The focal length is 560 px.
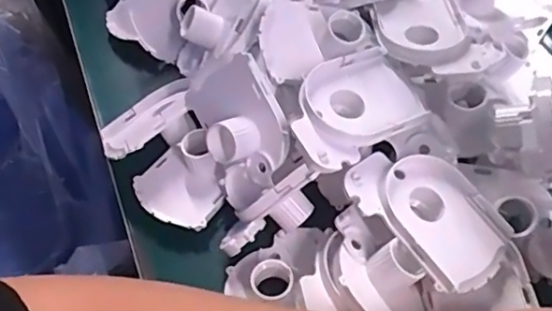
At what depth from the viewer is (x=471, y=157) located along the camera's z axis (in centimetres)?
39.7

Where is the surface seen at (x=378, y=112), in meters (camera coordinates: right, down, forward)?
(0.067, -0.028, 0.365)

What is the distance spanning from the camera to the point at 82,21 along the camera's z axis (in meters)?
0.551

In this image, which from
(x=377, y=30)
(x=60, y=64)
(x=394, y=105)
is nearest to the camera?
(x=394, y=105)

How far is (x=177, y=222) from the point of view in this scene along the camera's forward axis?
40.0 cm

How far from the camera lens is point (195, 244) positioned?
40.4 centimetres

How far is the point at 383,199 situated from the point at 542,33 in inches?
10.58

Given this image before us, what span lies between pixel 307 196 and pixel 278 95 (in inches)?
2.91

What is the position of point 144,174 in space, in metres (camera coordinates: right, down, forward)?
(-0.100, 0.015, 0.428)

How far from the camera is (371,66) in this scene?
39.1 cm

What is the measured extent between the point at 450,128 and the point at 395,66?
5.9 centimetres

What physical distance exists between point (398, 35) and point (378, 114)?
76mm

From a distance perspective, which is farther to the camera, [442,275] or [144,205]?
[144,205]

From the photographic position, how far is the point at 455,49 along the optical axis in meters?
0.385

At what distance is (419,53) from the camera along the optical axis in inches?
15.13

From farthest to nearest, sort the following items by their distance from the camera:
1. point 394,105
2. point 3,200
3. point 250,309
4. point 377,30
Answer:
point 3,200, point 377,30, point 394,105, point 250,309

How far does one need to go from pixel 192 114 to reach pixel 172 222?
0.266 feet

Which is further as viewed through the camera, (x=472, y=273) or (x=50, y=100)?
(x=50, y=100)

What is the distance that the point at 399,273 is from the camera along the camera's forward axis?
1.067 ft

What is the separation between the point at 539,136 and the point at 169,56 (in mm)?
311

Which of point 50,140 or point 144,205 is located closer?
point 144,205

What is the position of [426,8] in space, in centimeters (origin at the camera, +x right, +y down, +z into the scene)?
(11.6, -11.3, 43.2)

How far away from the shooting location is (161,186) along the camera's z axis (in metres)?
0.421
